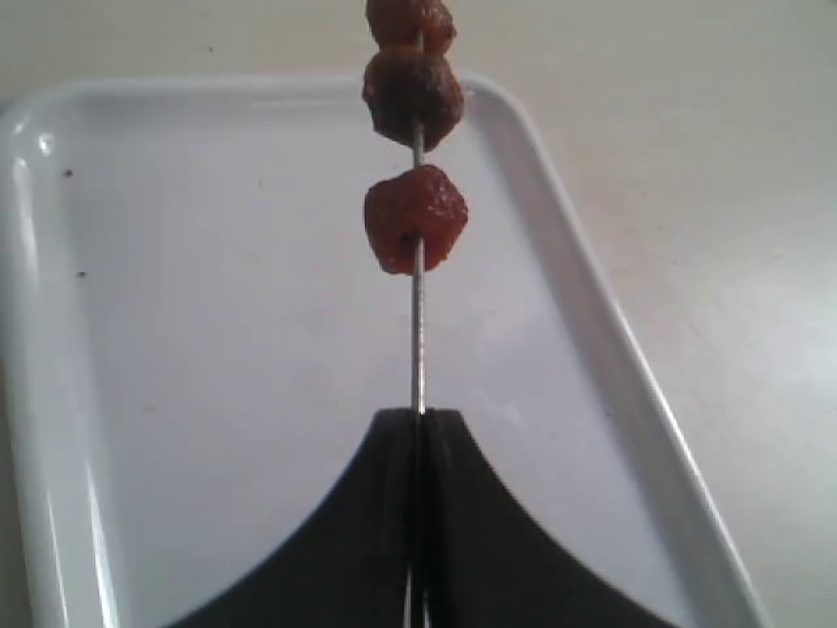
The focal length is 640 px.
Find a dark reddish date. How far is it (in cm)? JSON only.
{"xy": [413, 206], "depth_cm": 12.7}
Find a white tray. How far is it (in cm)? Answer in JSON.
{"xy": [207, 326], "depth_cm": 19.8}
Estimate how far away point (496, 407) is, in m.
0.216
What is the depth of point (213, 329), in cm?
19.9
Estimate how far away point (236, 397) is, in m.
0.192
